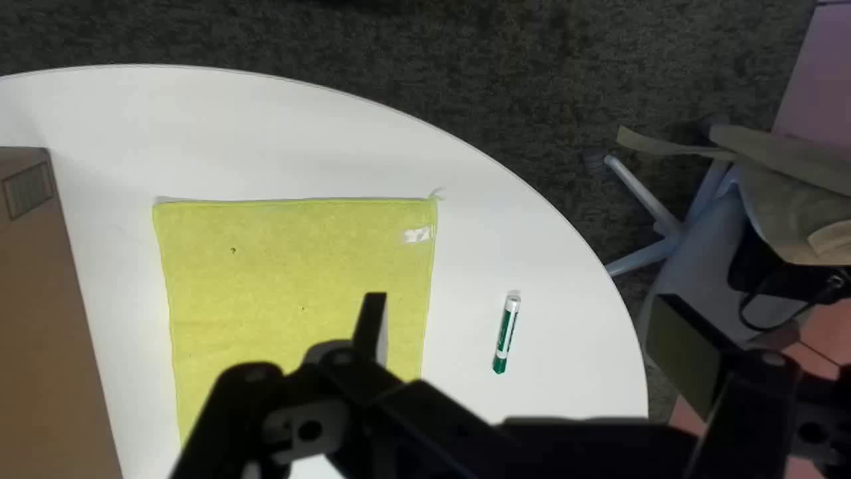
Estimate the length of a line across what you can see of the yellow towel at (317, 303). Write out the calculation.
True span ≈ 31.9 cm
Endpoints: (170, 321), (429, 290)
Apparent span = √((429 - 170)² + (321 - 290)²) = 261 px
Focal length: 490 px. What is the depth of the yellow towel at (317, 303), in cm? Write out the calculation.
Distance from the camera = focal length × true span / apparent span = 490 × 31.9 / 261 = 59.9 cm
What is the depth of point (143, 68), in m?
0.476
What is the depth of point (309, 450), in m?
0.114
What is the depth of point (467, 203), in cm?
60.3
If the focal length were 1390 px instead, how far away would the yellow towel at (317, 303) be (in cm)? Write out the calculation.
Distance from the camera = focal length × true span / apparent span = 1390 × 31.9 / 261 = 169.9 cm
